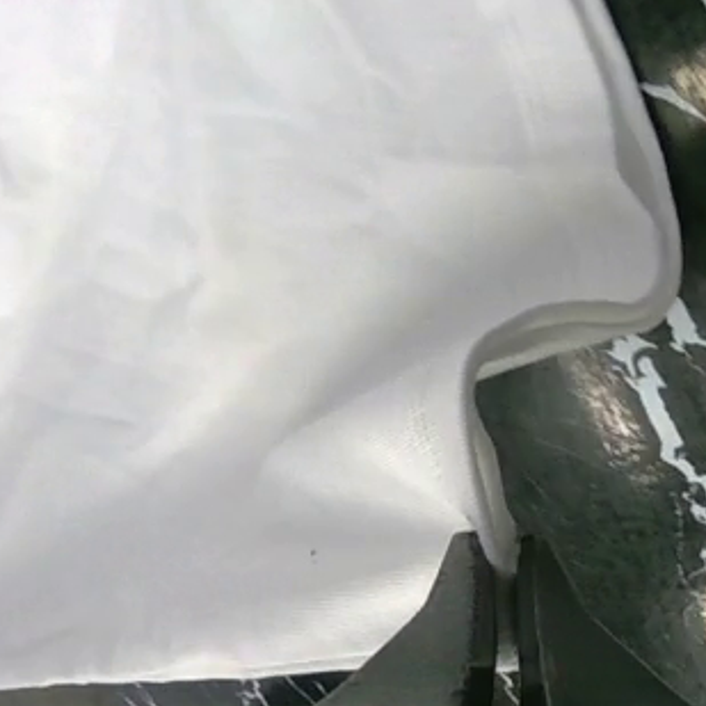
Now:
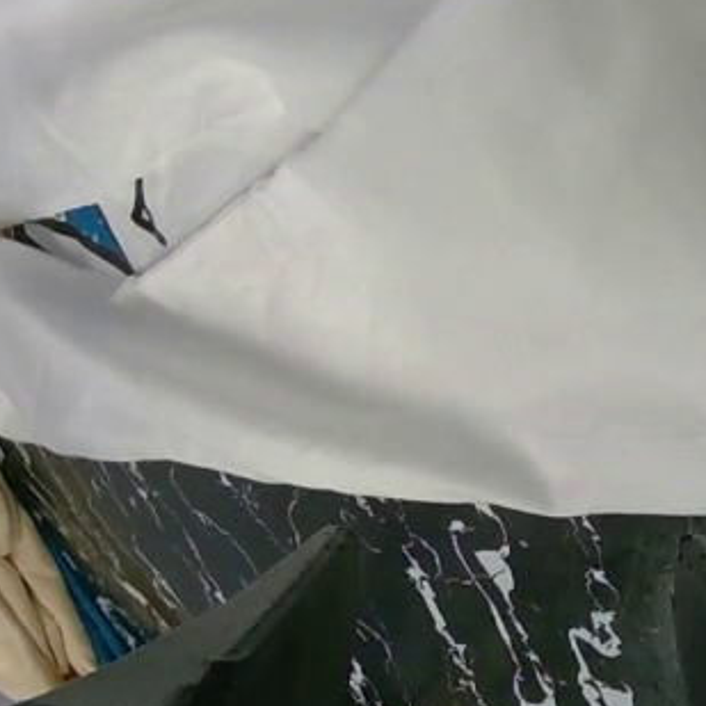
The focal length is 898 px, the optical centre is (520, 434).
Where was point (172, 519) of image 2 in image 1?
hidden
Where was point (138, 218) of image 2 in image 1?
out of view
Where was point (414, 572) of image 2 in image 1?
hidden
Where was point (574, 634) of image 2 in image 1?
hidden
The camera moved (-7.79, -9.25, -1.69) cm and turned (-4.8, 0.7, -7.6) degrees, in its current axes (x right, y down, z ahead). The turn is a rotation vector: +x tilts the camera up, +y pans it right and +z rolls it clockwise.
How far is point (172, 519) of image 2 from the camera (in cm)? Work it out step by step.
In image 1: hidden, so can't triangulate
Estimated depth ≈ 46.2 cm
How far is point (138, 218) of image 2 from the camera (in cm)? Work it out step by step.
In image 1: out of view, so can't triangulate
Estimated depth ≈ 31.4 cm
